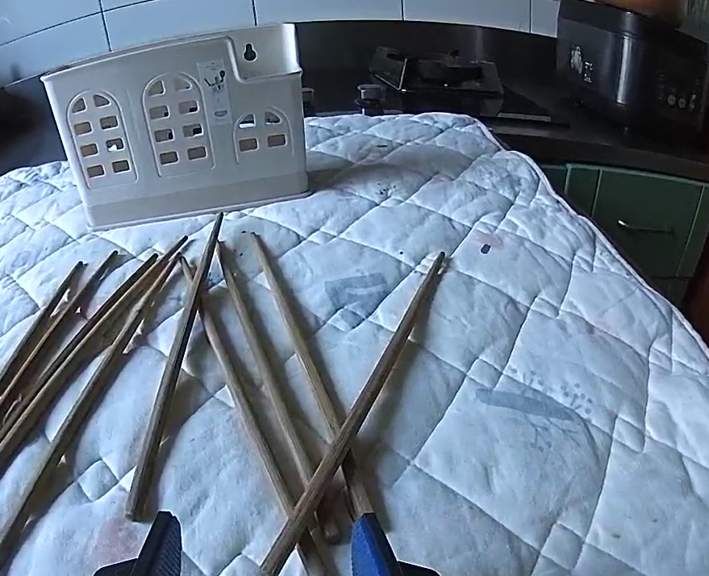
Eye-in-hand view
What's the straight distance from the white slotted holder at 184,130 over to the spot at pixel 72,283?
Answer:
about 5.6 inches
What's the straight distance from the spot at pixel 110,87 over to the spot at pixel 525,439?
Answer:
about 13.7 inches
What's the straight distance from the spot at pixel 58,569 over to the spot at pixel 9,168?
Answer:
about 30.2 inches
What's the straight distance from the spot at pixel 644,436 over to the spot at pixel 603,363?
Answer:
about 2.0 inches
